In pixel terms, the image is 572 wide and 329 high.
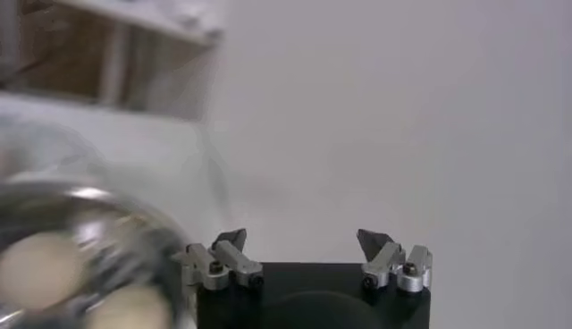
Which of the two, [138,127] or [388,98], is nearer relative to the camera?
[388,98]

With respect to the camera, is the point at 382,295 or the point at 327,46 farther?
the point at 327,46

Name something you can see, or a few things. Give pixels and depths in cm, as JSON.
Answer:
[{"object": "steamer", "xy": [134, 219], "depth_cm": 34.3}]

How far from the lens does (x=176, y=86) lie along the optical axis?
1.027 meters

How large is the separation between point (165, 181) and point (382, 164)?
19.51 inches

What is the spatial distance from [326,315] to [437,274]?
20.7cm

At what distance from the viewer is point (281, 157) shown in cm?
51.1

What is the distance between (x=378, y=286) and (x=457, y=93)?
0.217 metres

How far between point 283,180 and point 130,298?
27.8 centimetres

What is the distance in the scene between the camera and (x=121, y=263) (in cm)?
33.4

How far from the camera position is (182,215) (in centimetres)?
61.6

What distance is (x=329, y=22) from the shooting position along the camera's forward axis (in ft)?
1.407

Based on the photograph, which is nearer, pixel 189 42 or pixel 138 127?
pixel 138 127

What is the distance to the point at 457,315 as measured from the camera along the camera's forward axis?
266mm

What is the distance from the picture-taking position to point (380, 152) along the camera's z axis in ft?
1.129

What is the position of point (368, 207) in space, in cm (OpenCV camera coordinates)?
(9.6, 5.1, 35.3)

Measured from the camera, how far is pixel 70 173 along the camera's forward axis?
0.555 metres

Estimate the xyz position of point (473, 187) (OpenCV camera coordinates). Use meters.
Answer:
(0.165, 0.019, 0.261)
